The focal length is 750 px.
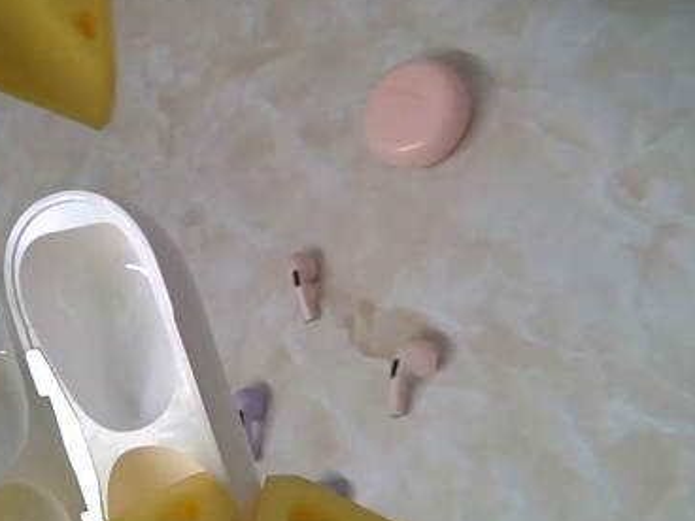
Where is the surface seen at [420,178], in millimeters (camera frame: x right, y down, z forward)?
(31, -36, 333)

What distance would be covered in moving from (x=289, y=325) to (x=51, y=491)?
233 millimetres

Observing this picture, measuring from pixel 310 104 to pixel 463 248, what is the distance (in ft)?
0.41

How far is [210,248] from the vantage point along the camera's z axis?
1.298 ft

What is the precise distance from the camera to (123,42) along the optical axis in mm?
508

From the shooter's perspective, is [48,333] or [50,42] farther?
[50,42]

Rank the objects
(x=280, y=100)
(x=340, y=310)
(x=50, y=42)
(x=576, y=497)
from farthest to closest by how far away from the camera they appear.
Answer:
(x=280, y=100) → (x=340, y=310) → (x=576, y=497) → (x=50, y=42)

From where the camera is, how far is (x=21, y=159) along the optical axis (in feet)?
1.78

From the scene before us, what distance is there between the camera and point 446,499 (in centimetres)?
28.5

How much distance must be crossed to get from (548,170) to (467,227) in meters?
0.04

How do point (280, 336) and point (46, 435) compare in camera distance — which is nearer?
point (46, 435)

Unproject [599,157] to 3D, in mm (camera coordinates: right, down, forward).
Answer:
(93, -39, 291)

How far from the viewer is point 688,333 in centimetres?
25.7

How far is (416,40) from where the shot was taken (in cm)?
35.6

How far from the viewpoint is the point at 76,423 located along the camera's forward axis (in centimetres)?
10.4

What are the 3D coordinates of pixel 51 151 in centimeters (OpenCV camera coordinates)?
(-21.6, -8.0, 52.0)

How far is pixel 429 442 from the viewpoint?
0.29m

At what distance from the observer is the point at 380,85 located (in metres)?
0.34

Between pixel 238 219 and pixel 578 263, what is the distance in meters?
0.18

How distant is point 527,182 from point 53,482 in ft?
0.76

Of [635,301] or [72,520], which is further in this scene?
[635,301]

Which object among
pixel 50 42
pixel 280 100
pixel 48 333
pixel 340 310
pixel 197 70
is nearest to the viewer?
pixel 48 333

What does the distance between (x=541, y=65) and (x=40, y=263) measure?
0.852ft
